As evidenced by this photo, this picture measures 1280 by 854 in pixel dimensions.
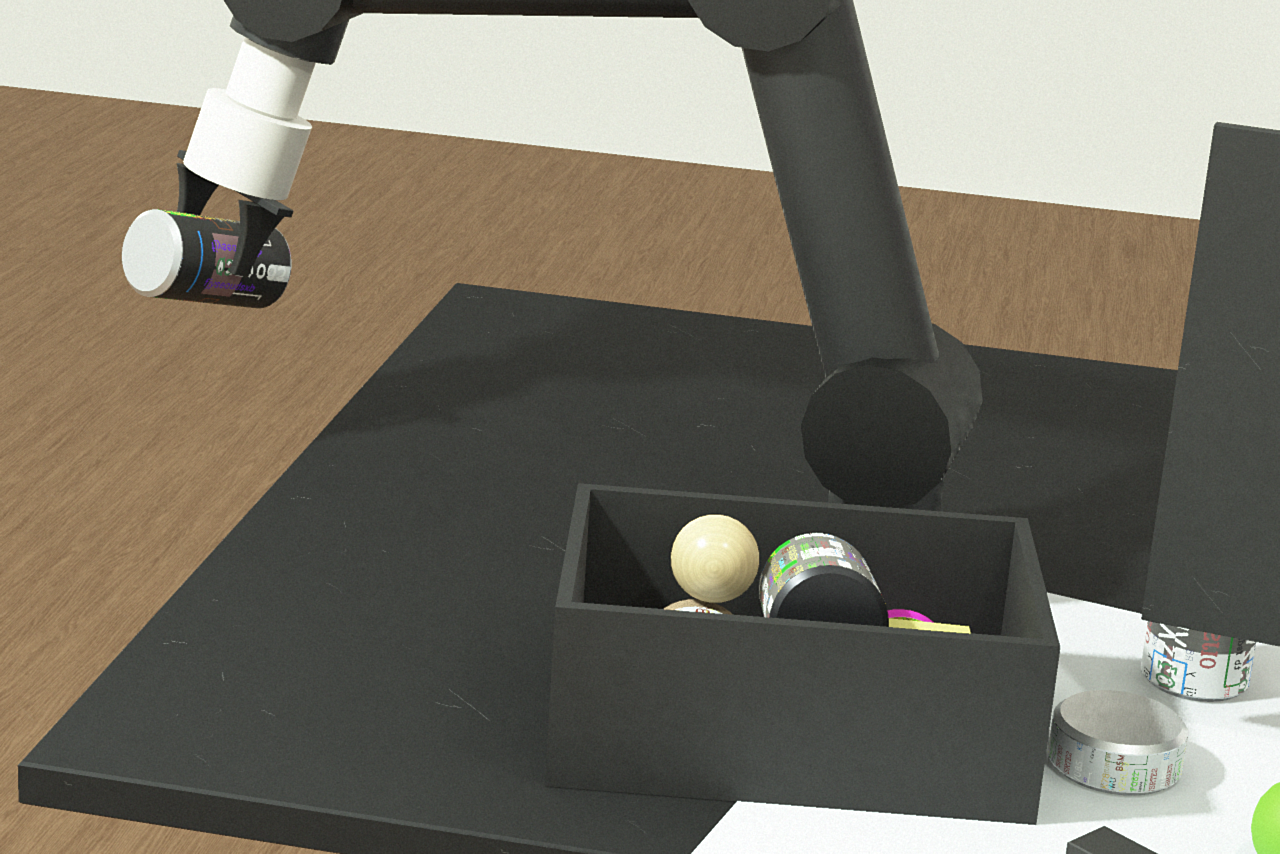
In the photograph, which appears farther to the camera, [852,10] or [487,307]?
[487,307]

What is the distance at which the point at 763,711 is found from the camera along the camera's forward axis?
5.018 feet

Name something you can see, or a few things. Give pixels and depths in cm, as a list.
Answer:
- can [1117,742]: 158.2 cm

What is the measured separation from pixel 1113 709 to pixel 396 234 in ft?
12.979

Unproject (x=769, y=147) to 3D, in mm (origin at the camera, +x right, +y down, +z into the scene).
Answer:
(90, -194, 1769)

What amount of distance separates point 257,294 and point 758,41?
0.484m

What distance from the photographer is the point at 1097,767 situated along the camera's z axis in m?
1.585

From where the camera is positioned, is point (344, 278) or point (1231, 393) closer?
point (1231, 393)

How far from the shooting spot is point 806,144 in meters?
1.742

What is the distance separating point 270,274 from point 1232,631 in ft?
2.589

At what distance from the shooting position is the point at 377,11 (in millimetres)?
1880

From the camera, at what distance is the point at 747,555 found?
5.315 ft

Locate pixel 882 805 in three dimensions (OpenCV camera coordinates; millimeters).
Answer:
(147, 230, 1548)

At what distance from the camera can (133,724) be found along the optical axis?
1.595 m

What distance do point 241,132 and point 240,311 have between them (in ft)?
9.950

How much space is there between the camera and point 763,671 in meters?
1.520

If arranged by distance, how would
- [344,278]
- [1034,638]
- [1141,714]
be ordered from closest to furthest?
[1034,638]
[1141,714]
[344,278]

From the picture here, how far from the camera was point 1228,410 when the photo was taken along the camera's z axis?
5.189 ft
